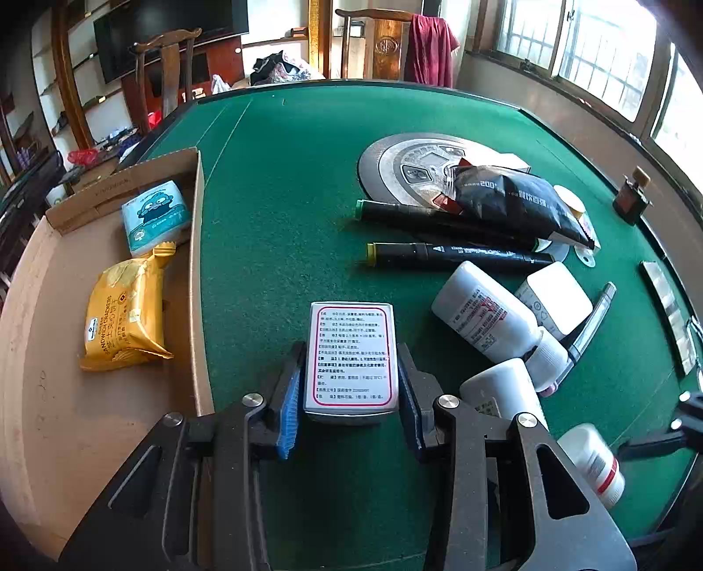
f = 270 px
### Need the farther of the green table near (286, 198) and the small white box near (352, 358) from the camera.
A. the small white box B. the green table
B. the green table

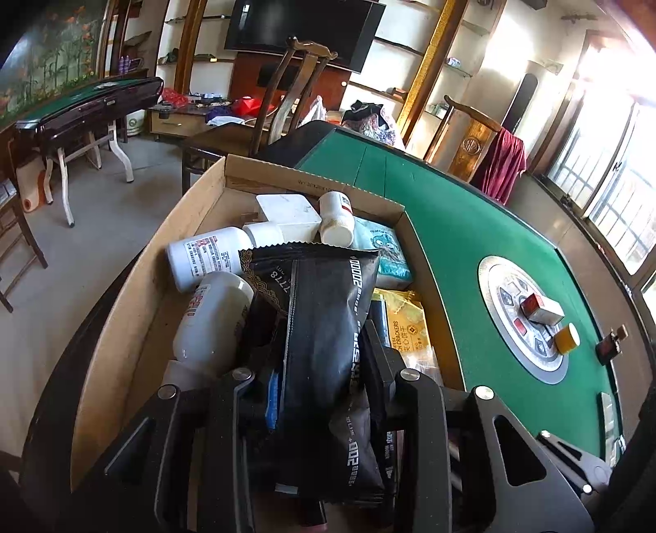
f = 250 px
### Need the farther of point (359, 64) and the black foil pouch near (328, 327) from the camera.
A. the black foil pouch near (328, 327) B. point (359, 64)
B. point (359, 64)

